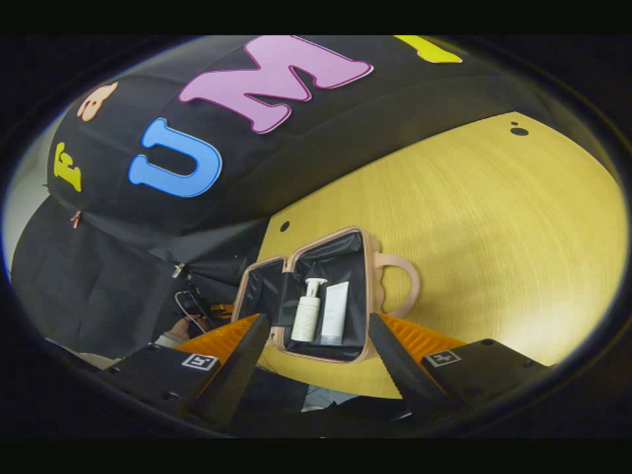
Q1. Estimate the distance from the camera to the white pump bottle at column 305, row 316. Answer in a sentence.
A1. By my estimate, the white pump bottle at column 305, row 316 is 392 mm from the camera.

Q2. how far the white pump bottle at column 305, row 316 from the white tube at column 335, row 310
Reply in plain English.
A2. Straight-line distance, the white pump bottle at column 305, row 316 to the white tube at column 335, row 310: 67 mm.

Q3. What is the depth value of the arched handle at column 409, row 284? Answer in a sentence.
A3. The camera is separated from the arched handle at column 409, row 284 by 335 mm.

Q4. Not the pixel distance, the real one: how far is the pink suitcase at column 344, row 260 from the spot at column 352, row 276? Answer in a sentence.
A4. distance from the pink suitcase at column 344, row 260 to the spot at column 352, row 276 is roughly 53 mm

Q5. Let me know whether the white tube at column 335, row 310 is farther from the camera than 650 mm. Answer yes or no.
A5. No.

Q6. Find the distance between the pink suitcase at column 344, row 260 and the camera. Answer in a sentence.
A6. By my estimate, the pink suitcase at column 344, row 260 is 449 mm from the camera.

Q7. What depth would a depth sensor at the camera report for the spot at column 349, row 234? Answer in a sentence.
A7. The estimated depth of the spot at column 349, row 234 from the camera is 434 mm.

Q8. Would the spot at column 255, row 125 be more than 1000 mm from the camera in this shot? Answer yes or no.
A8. No.

